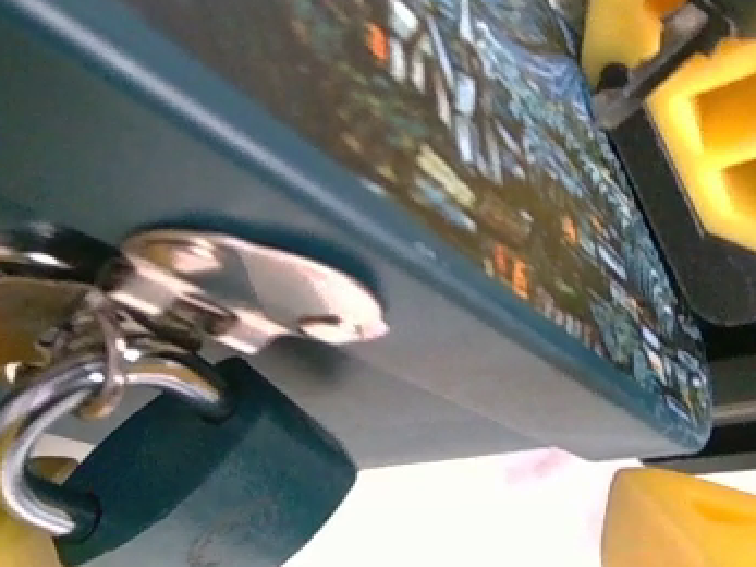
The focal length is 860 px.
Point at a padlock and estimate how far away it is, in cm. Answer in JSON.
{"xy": [199, 487], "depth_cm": 7.5}
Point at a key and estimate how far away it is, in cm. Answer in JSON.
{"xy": [700, 16], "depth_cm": 9.6}
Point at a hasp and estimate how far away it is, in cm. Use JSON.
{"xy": [251, 288], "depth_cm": 5.9}
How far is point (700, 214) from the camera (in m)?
0.11
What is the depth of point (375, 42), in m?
0.06
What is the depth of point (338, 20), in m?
0.06
